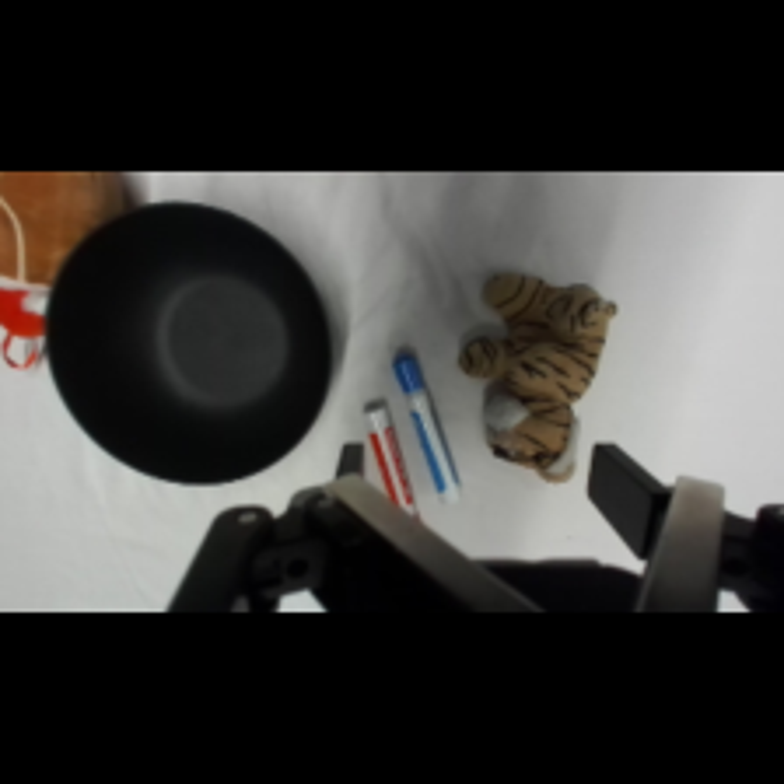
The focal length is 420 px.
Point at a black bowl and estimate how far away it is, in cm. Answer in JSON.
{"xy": [190, 341], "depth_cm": 31.5}
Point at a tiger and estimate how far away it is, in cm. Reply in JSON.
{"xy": [533, 372], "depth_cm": 26.2}
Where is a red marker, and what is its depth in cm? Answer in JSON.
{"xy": [390, 460], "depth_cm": 32.4}
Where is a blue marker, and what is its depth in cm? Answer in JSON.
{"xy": [425, 421], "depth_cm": 31.7}
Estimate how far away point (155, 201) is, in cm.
29.9
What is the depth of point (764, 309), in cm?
31.5
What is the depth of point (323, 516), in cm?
10.2
